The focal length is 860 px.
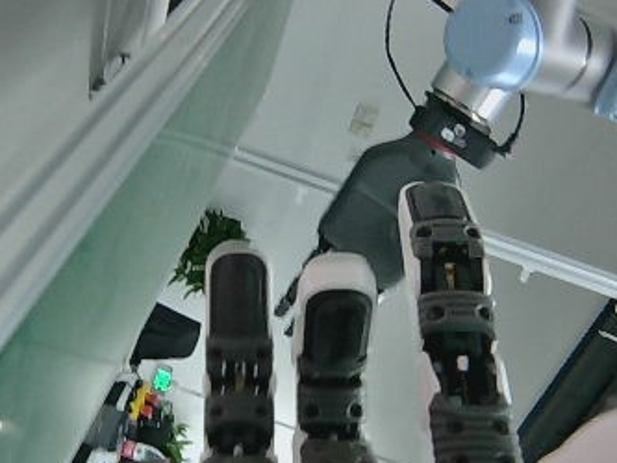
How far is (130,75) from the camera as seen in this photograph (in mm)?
600

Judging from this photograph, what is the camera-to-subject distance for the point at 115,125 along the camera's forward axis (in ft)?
1.752

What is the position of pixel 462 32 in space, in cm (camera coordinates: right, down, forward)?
(12.7, -16.4, 72.7)

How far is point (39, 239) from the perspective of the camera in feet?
1.402

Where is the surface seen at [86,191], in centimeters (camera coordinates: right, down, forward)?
(-12.4, -2.2, 47.7)

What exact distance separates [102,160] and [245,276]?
0.288m

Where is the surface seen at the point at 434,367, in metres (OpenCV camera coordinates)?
(0.028, 0.030, 0.190)

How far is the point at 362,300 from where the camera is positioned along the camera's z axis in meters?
0.219

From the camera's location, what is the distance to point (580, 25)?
751 mm

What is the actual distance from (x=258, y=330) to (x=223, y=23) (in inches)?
22.39

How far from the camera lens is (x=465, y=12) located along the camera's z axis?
28.64 inches

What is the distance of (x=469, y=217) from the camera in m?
0.232

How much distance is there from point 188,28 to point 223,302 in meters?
0.520

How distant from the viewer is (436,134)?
2.433ft

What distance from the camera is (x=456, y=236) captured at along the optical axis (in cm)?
22.1
